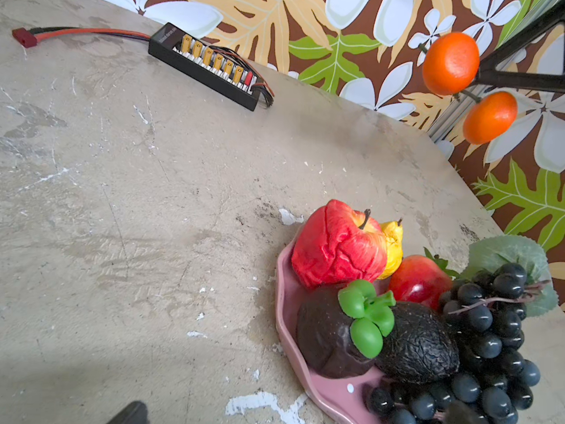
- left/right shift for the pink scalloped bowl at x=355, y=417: right 43 mm
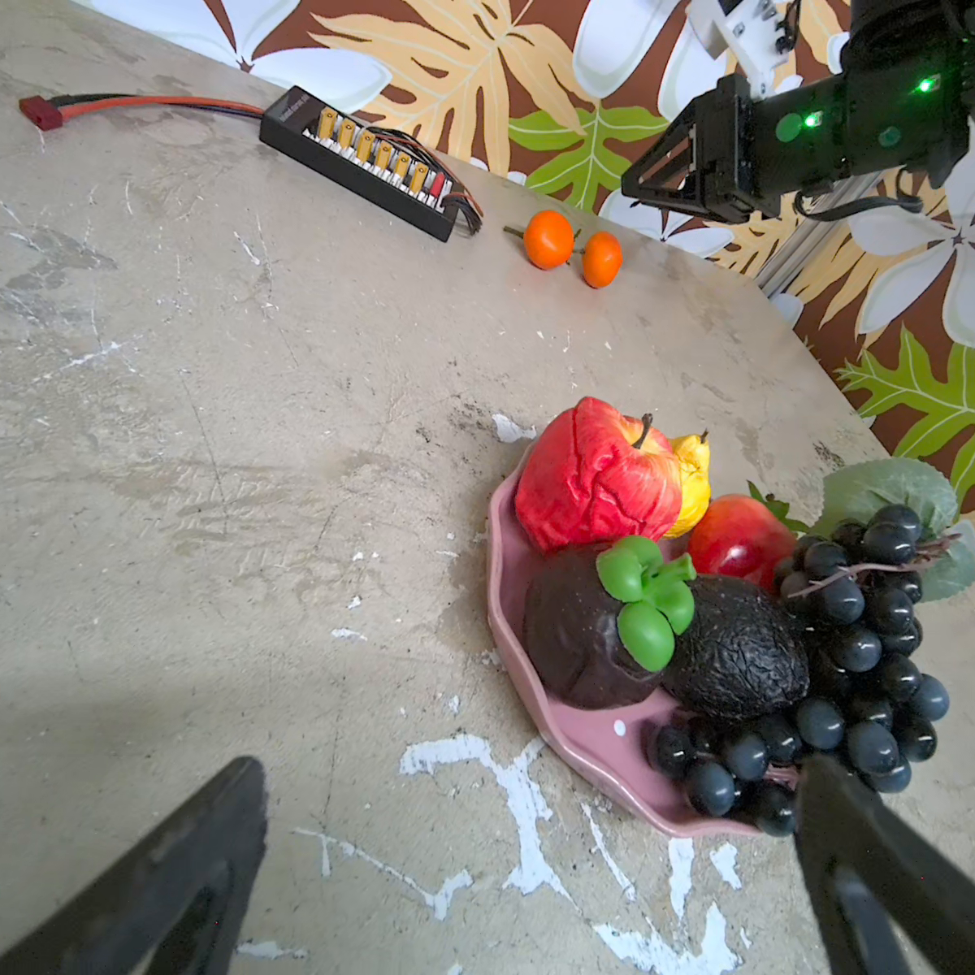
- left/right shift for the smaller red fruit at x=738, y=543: right 109 mm
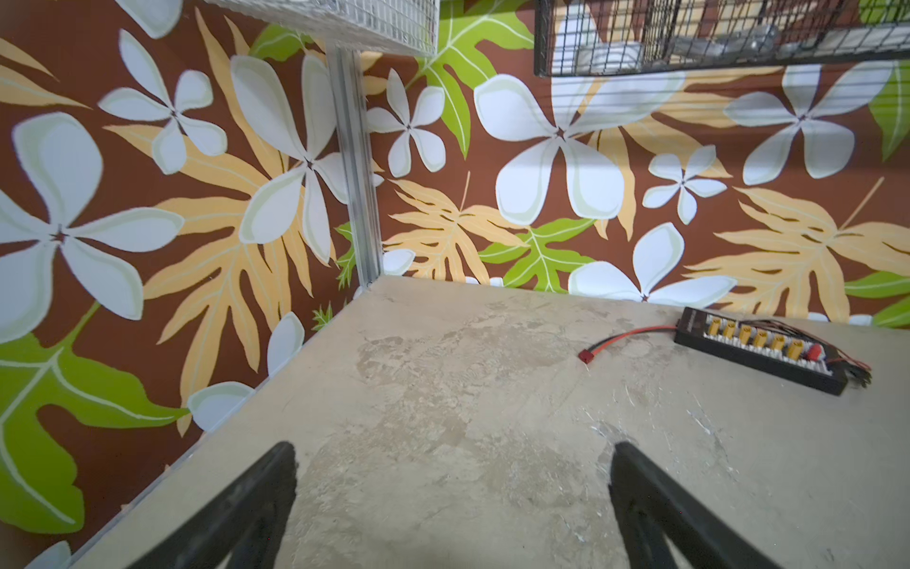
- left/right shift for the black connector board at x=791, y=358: right 359 mm
